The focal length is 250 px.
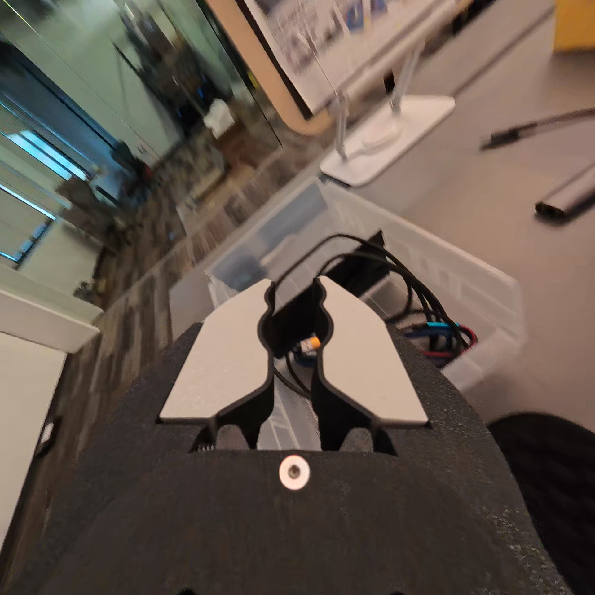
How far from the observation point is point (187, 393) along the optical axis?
0.068 m

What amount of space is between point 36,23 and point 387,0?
7.215 m

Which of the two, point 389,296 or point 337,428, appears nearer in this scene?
point 337,428

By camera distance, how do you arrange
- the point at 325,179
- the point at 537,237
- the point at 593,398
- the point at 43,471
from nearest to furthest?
the point at 593,398, the point at 537,237, the point at 325,179, the point at 43,471

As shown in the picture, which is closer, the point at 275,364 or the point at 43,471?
the point at 275,364

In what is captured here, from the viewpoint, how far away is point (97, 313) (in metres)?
2.917

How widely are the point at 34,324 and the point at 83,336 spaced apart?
39.3cm

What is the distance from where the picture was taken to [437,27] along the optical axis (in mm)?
346

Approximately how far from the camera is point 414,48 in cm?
35.0

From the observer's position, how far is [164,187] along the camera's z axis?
461.9 cm

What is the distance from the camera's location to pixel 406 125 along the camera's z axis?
1.552ft

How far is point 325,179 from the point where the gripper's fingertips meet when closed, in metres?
0.454

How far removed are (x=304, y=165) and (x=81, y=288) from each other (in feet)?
10.387

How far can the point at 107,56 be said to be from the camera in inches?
183.77

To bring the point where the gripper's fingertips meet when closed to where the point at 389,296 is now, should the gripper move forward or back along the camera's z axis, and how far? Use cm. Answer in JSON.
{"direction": "forward", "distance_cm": 16.7}

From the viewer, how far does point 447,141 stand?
0.400 meters

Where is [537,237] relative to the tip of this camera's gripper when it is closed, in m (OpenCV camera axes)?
(0.252, -0.054, 0.117)

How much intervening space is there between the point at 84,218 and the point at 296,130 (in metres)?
4.812

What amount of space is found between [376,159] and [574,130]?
254 millimetres

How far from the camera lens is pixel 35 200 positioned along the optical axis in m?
4.052

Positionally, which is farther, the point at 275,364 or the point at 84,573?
the point at 275,364

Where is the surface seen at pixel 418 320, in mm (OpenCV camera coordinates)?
(134, 26, 277)

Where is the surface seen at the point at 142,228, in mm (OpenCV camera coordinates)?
(-2444, -1089, 3941)

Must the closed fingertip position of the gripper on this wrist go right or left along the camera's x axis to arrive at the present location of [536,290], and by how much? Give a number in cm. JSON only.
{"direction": "right", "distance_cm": 22.8}

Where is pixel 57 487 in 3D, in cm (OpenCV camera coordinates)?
(-158.1, 125.6, 164.7)

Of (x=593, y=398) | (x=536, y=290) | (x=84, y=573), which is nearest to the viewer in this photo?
(x=84, y=573)
